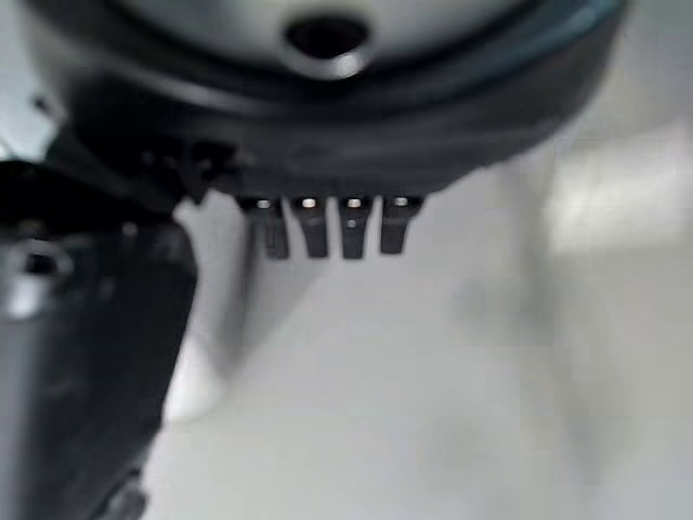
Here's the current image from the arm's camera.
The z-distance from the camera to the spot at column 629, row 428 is 0.348 metres.
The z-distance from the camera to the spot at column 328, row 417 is 0.480 metres.
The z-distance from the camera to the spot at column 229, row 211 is 0.439 metres.
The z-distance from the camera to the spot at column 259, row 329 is 0.599 metres.
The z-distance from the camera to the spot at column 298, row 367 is 0.534 metres.
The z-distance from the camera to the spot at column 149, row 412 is 0.067 metres.
